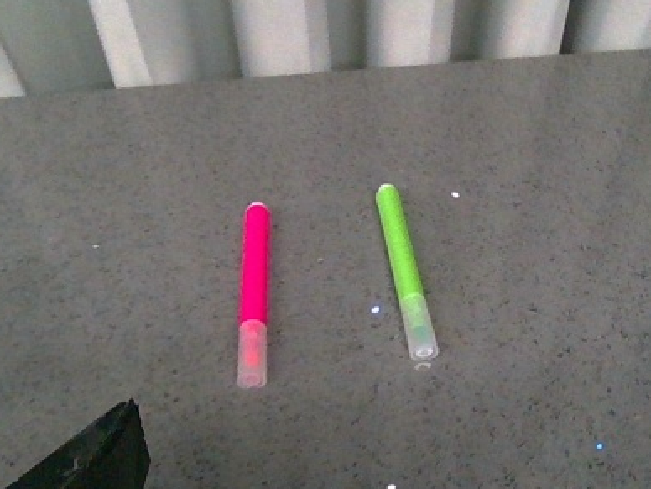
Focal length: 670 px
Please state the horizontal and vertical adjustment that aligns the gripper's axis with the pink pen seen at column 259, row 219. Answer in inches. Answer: left by 2.7 and down by 4.4
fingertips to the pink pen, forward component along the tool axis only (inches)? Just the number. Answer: 12.1
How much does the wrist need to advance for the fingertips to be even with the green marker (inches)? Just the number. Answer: 11.5
